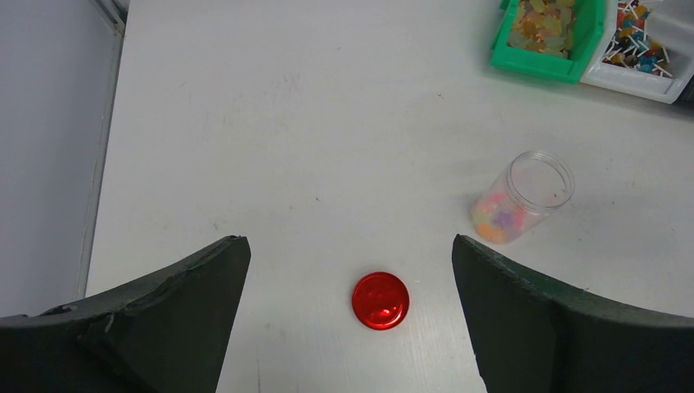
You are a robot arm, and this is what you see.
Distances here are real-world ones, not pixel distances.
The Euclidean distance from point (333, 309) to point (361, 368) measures 6.8 cm.
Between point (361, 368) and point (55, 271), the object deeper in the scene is point (55, 271).
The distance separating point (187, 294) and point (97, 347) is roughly 3.3 cm.
